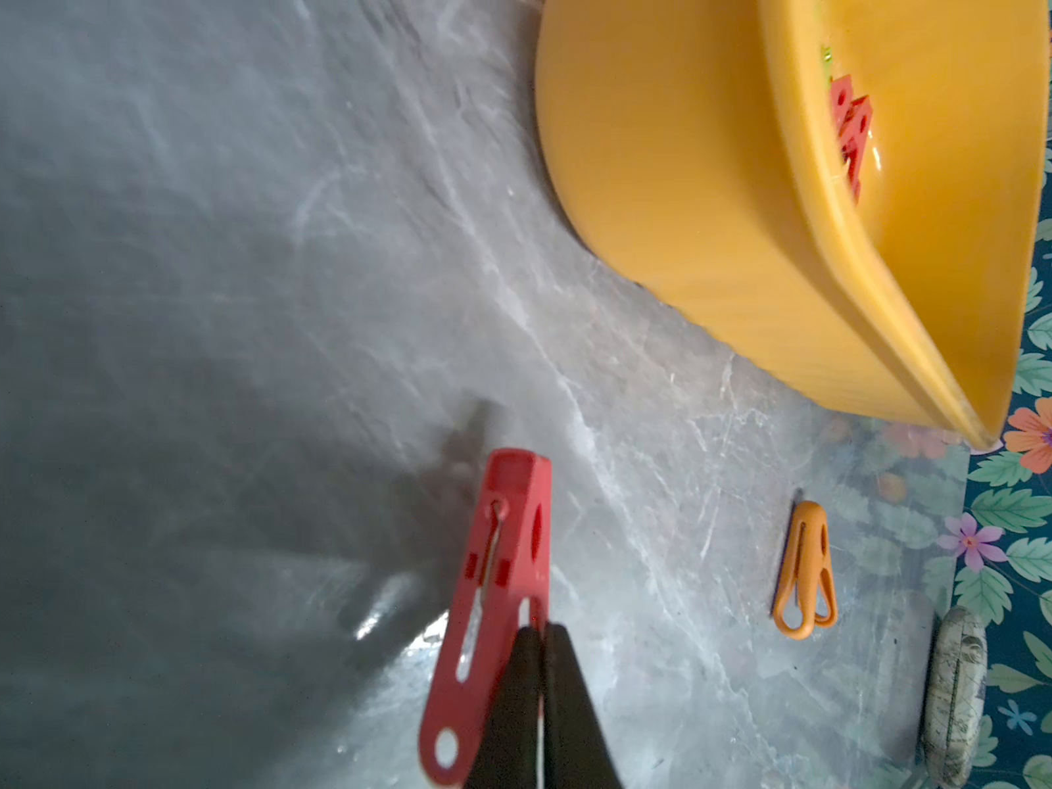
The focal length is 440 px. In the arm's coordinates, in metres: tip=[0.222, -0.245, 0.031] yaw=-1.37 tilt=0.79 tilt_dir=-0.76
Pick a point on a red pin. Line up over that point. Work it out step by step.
Red pin: at (505, 587)
Spot straight below the gripper: (495, 606)
Gap right in the picture ≈ -0.014 m (as if seen from straight overhead; perspective puts the point's pixel right of the landing spot)
Gap up in the picture ≈ 0.017 m
Picture right, in the arm's axes = (cos(yaw), sin(yaw)) = (cos(-1.37), sin(-1.37)) = (0.199, -0.980)
Picture up, in the arm's axes = (-sin(yaw), cos(yaw)) = (0.980, 0.199)
Move = gap right · picture right + gap up · picture up = -0.014 · (0.199, -0.980) + 0.017 · (0.980, 0.199) = (0.014, 0.017) m
Goal = tip + move = (0.222, -0.245) + (0.014, 0.017) = (0.236, -0.228) m
Distance to move = √(0.014² + 0.017²) = 0.022 m
Already lined up (within 0.02 m)? 0.022 ≥ 0.02, so no
